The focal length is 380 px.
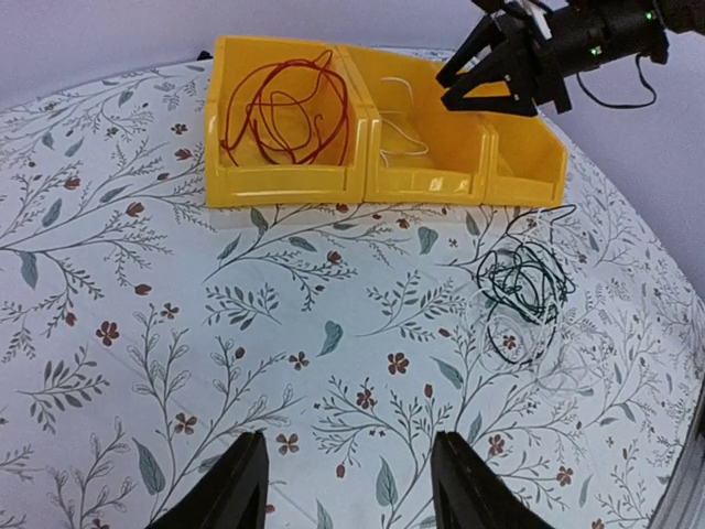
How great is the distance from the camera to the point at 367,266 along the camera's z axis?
0.293 m

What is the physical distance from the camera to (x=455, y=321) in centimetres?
28.5

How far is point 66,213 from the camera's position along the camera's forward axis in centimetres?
24.5

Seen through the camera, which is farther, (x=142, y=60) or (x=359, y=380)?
(x=142, y=60)

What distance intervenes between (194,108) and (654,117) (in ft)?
2.297

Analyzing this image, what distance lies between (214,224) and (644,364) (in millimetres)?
456

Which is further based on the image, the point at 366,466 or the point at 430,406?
the point at 430,406

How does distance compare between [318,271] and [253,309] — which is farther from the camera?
[318,271]

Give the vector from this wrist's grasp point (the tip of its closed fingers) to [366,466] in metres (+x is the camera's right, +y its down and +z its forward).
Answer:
(0.010, 0.075, 0.113)

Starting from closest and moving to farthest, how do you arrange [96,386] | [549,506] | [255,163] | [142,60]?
1. [96,386]
2. [549,506]
3. [255,163]
4. [142,60]

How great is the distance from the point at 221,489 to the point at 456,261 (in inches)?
11.30

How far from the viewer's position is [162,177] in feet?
0.950

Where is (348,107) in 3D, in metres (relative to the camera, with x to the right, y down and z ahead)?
(0.000, -0.121, 0.284)

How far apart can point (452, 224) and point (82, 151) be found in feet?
1.187

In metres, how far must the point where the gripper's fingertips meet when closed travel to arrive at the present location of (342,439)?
0.134

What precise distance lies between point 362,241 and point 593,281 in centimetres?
27.3

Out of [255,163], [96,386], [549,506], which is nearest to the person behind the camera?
[96,386]

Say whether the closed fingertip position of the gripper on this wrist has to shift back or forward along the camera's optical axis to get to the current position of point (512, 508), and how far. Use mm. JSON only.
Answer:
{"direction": "back", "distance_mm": 37}

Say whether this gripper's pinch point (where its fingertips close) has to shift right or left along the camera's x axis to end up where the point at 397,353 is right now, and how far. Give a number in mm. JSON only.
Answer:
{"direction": "right", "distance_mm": 33}

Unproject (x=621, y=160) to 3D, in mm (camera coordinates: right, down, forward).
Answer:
(496, -180, 543)

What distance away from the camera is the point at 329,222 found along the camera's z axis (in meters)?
0.309

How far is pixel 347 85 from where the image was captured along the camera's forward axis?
0.296 m

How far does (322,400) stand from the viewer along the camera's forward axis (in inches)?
8.86

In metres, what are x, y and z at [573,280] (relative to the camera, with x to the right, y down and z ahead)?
(0.240, 0.023, 0.353)

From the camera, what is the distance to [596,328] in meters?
0.324

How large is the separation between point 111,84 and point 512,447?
1.755 ft

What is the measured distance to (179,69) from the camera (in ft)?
1.270
